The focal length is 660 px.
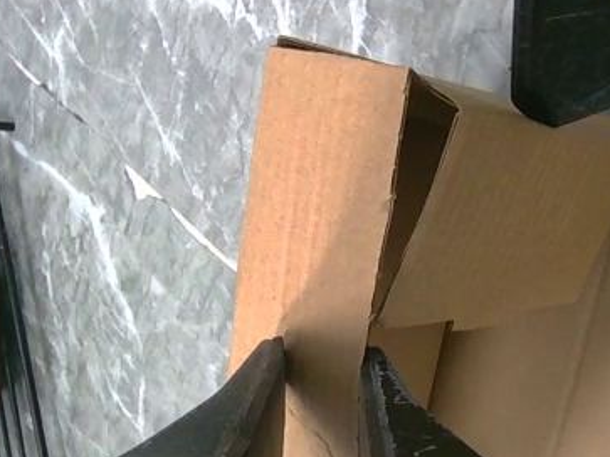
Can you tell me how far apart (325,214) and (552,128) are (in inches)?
2.10

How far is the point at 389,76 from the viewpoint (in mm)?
121

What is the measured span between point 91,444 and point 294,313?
266mm

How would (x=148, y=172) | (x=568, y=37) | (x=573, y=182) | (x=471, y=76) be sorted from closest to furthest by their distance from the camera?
(x=568, y=37)
(x=573, y=182)
(x=471, y=76)
(x=148, y=172)

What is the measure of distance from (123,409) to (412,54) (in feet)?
0.759

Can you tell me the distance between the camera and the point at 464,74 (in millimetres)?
222

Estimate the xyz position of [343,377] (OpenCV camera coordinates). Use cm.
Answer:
(0.8, 3.1, 13.3)

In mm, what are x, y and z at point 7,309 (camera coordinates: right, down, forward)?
(-171, 47, 389)

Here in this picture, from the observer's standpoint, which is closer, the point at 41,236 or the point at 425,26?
the point at 425,26

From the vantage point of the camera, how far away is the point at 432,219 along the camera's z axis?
13.0 centimetres

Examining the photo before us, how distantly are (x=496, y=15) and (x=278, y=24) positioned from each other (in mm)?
91

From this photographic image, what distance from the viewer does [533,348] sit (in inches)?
8.18

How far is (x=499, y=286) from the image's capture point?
0.161m

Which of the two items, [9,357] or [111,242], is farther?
[9,357]

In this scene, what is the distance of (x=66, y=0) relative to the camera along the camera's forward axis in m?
0.350

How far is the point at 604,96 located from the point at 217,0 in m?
0.200

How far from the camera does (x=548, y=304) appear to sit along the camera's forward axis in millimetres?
184

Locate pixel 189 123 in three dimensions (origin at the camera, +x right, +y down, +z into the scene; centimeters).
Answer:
(-5.1, -4.6, 30.2)

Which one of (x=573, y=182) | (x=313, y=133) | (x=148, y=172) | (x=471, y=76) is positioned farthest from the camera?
(x=148, y=172)

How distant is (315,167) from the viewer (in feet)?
0.452

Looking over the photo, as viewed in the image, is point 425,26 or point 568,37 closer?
point 568,37

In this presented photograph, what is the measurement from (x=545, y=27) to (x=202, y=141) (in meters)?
0.200

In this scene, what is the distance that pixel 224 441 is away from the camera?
0.287 ft
